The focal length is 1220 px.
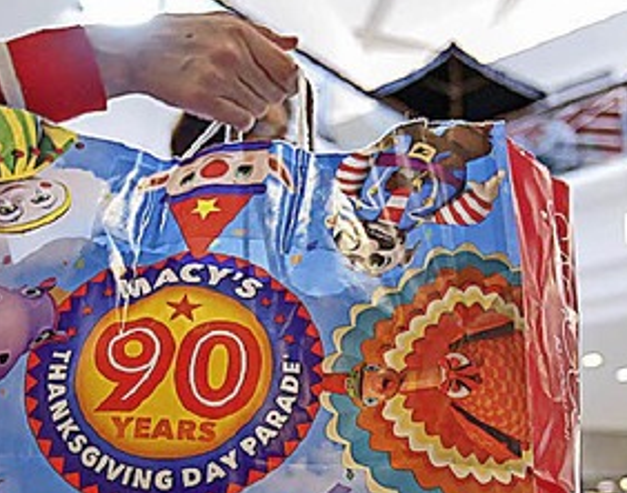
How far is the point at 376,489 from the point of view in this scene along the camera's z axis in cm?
59

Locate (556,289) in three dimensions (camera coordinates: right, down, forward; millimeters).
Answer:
(139, 25, 697)

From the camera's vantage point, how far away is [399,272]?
65 cm

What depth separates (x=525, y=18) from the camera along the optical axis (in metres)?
15.9

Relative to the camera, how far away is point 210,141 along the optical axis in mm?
912

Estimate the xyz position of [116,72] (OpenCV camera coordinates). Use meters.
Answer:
(-0.12, -0.11, 0.77)

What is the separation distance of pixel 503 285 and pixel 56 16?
507cm

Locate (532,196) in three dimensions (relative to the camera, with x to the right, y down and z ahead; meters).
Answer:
(0.12, -0.03, 0.69)

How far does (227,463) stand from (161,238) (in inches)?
5.4

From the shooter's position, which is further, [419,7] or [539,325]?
[419,7]

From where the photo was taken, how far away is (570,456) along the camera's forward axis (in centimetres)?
67

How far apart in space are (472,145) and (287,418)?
0.19m

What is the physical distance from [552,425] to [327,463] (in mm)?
129

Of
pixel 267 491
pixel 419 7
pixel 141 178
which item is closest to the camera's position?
pixel 267 491

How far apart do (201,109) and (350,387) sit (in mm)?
232

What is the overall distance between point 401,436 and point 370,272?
0.09 m

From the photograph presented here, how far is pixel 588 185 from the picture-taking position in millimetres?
11409

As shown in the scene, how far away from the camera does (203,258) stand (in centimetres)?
66

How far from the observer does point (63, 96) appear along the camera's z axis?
29.6 inches

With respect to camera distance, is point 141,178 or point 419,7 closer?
point 141,178

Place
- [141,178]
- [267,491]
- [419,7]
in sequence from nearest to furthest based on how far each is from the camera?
[267,491]
[141,178]
[419,7]

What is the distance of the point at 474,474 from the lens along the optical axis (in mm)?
593

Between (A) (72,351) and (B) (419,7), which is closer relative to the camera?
(A) (72,351)
